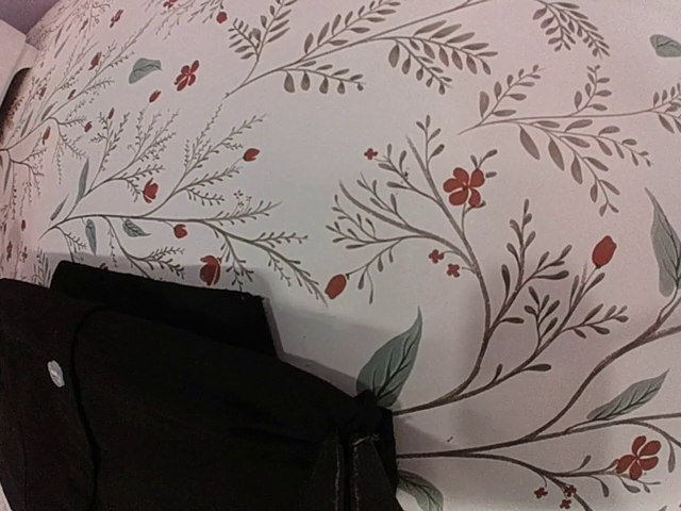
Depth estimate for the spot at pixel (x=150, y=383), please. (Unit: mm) It's roughly 99 millimetres from the lens.
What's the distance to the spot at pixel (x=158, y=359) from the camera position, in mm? It's roughly 101 millimetres from the lens.
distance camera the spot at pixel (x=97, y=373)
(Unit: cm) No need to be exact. Somewhere near 10 centimetres.
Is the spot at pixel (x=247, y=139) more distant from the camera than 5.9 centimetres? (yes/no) Yes.
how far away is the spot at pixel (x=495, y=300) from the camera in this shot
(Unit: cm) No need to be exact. The depth is 10 centimetres.
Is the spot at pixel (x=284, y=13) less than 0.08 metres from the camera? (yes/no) No.
